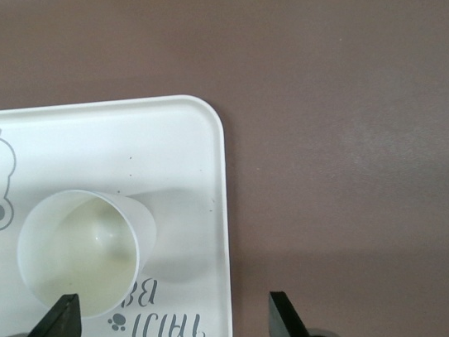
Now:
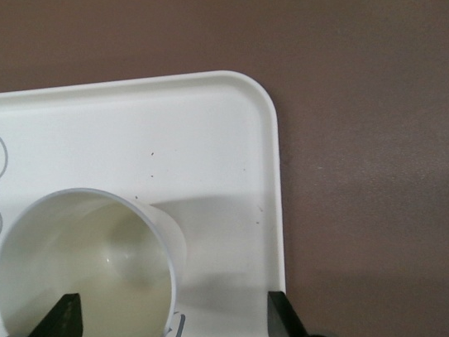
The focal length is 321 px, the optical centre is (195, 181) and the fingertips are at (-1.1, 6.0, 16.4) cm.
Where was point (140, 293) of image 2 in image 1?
[122, 263]
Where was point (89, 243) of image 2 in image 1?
[83, 225]
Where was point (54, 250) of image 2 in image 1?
[57, 232]
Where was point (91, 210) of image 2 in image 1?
[83, 202]
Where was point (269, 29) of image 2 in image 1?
[221, 60]
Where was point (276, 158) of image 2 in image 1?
[223, 164]
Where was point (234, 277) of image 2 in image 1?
[193, 251]
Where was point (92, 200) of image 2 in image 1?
[83, 196]
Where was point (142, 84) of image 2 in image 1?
[120, 105]
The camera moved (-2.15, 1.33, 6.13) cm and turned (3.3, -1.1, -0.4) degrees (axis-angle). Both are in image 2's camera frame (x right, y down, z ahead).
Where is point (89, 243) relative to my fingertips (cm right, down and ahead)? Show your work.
Same point in image 1: (83, 225)
Lens distortion: small
Corrected for the turn = (83, 225) rotated by (-3.3, 1.1, 0.4) degrees = (88, 243)
Disparity in x = 88 - 89 = -1 px, too small to triangulate
Depth: about 19.4 cm
Right of the camera = (x - centre x) * depth / focal length = (89 - 195) * 19.4 / 321 = -6.4 cm
Down from the camera = (y - centre y) * depth / focal length = (243 - 181) * 19.4 / 321 = 3.7 cm
Offset = (right, down, depth) - fingertips = (-6.4, 3.7, 19.4) - (-1.1, 6.0, 16.4) = (-5.3, -2.3, 3.0) cm
Between the fingers? no
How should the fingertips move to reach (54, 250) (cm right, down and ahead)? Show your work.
Same point in image 1: (57, 232)
Lens distortion: small
Corrected for the turn = (57, 232) rotated by (-3.3, 1.1, 0.4) degrees = (62, 250)
Disparity in x = 62 - 54 = 8 px, too small to triangulate
Depth: about 16.6 cm
Right of the camera = (x - centre x) * depth / focal length = (54 - 195) * 16.6 / 321 = -7.3 cm
Down from the camera = (y - centre y) * depth / focal length = (250 - 181) * 16.6 / 321 = 3.6 cm
Offset = (right, down, depth) - fingertips = (-7.3, 3.6, 16.6) - (-1.1, 6.0, 16.4) = (-6.2, -2.4, 0.2) cm
Between the fingers? no
